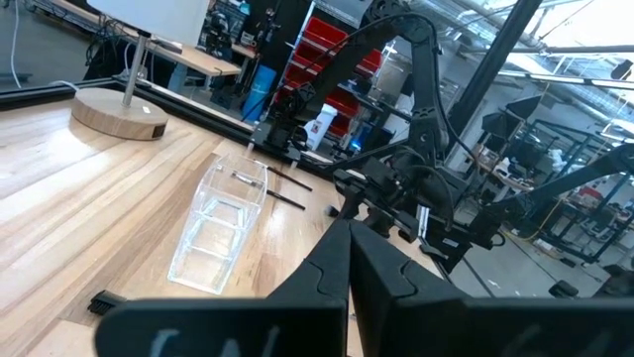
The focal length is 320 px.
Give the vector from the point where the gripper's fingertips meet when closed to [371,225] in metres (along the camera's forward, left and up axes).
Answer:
(0.421, -0.076, -0.054)

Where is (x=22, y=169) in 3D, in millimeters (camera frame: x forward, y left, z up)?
(346, 323, 13)

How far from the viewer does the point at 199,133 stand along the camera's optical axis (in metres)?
0.669

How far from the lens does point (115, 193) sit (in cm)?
37.8

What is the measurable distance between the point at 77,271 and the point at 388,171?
0.422 meters

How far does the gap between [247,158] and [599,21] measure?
517.3 cm

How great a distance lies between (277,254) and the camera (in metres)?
0.418

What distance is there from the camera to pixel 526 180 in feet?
13.728

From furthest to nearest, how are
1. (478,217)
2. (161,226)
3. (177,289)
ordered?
(478,217) → (161,226) → (177,289)

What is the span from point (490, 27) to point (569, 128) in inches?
66.09

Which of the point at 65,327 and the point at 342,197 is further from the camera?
the point at 342,197

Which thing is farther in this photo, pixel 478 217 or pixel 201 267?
pixel 478 217

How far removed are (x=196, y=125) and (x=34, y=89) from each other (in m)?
0.277

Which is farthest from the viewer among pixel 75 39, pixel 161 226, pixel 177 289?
pixel 75 39

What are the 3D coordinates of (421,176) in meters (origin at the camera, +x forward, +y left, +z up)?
(0.549, -0.175, 0.009)

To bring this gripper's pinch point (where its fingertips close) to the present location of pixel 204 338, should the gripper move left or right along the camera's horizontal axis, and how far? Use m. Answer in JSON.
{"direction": "left", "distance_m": 0.023}

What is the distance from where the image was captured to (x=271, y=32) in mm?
3499

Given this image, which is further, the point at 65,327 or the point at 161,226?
the point at 161,226

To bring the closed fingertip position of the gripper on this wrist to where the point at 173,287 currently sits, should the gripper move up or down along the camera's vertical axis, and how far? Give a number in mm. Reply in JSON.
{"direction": "down", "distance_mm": 80}

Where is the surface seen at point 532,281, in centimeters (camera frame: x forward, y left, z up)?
(335.5, -224.7, -105.5)

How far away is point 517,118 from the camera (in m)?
3.772

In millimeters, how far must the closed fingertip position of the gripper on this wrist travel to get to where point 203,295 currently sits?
248

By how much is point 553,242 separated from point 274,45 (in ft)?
14.309

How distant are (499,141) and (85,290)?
453.8 cm

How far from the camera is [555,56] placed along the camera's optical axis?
4222 mm

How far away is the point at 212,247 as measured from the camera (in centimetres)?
36.8

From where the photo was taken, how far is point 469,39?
4.305m
